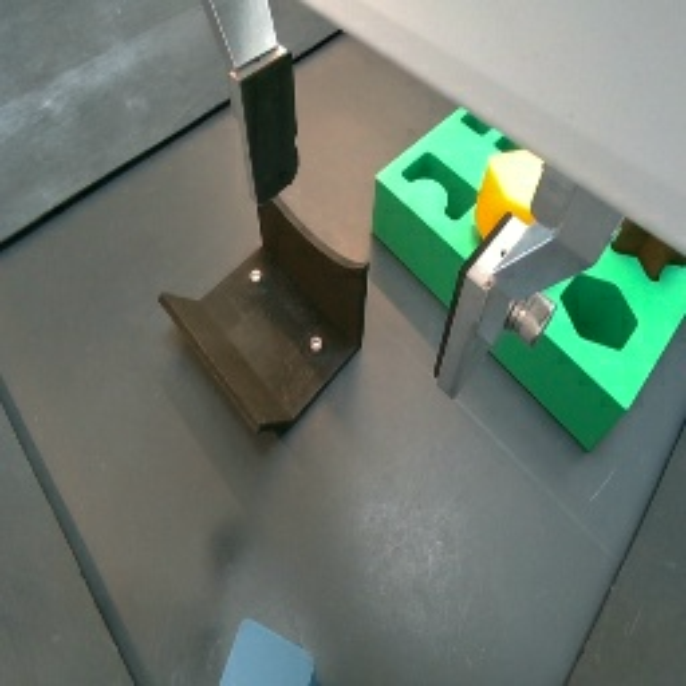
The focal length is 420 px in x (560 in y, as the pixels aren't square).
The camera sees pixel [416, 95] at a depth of 20 inches.
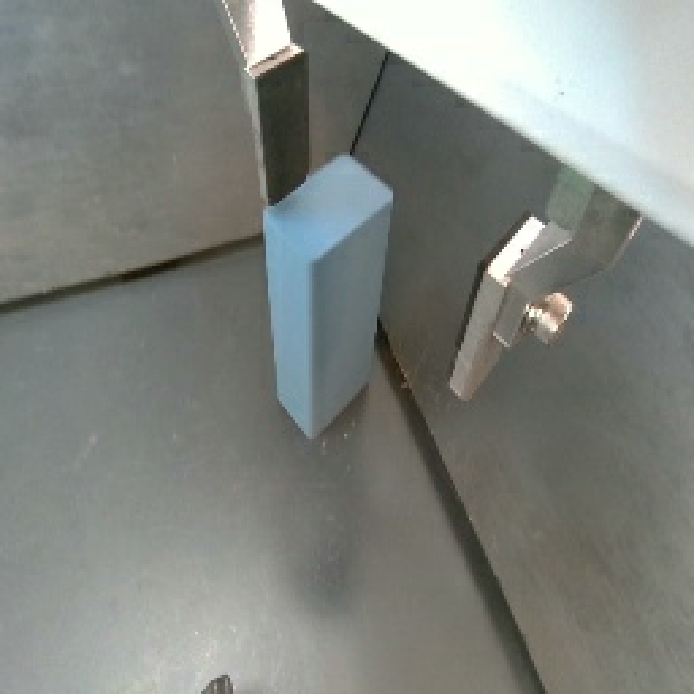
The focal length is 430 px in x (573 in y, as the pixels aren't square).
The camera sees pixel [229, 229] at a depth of 12 inches.
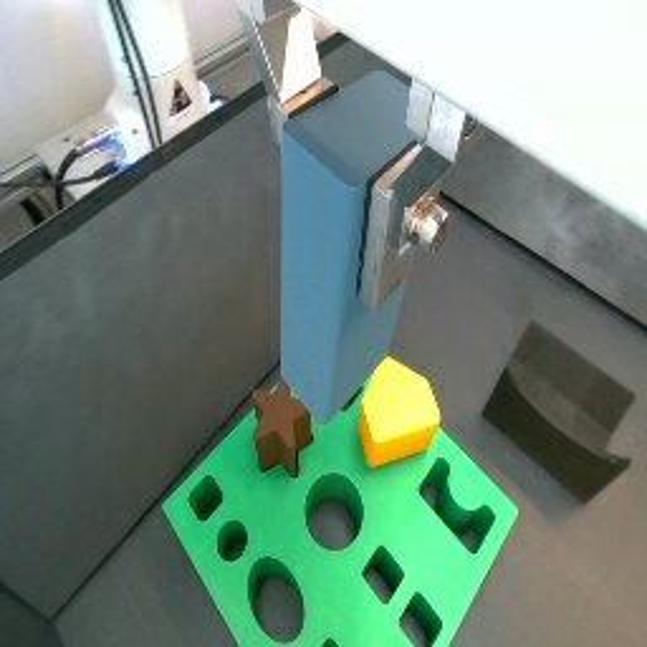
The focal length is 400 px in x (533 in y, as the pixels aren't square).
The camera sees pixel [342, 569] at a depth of 13 inches.
